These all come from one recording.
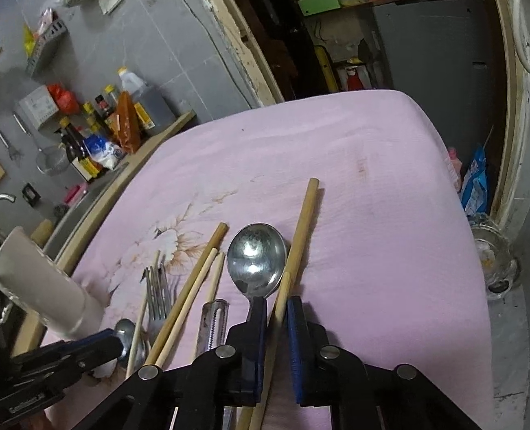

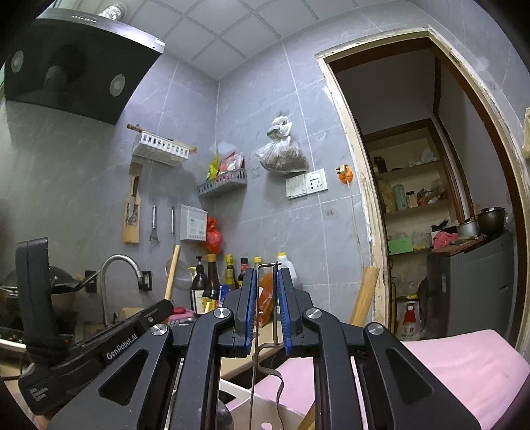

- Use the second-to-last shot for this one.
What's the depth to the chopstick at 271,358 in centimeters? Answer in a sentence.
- The picture puts the chopstick at 271,358 at a depth of 10.5 centimeters.
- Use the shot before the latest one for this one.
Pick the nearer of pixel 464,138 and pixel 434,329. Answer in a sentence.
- Checking pixel 464,138 against pixel 434,329, the one with less depth is pixel 434,329.
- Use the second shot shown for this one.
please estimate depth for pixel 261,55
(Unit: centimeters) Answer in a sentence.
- The z-distance from the camera to pixel 261,55 is 105.8 centimeters.
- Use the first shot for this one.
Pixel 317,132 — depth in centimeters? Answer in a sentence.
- The range from the camera to pixel 317,132 is 25.8 centimeters.
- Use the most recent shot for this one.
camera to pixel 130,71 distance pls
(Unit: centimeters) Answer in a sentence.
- The picture puts pixel 130,71 at a depth of 42.9 centimeters.
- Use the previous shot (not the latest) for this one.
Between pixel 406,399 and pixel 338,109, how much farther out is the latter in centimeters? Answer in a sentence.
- The additional distance from the camera to pixel 338,109, beyond pixel 406,399, is 23.4 centimeters.
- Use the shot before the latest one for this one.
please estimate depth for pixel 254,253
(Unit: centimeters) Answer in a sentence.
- Pixel 254,253 sits 14.8 centimeters from the camera.
